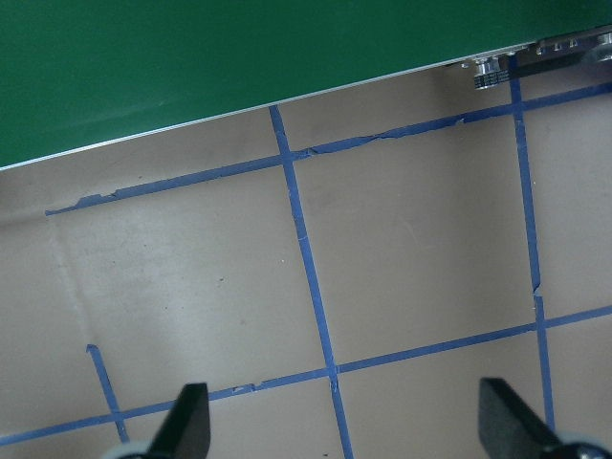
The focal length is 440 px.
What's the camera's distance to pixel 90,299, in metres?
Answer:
Approximately 0.468 m.
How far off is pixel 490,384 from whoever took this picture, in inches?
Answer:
Approximately 5.4 in.
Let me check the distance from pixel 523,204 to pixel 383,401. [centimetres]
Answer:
Approximately 26.5 cm.
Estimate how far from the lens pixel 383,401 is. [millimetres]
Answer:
Approximately 505 mm.
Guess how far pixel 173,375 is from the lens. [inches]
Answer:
Approximately 19.2 in.
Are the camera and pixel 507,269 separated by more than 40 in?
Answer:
No.
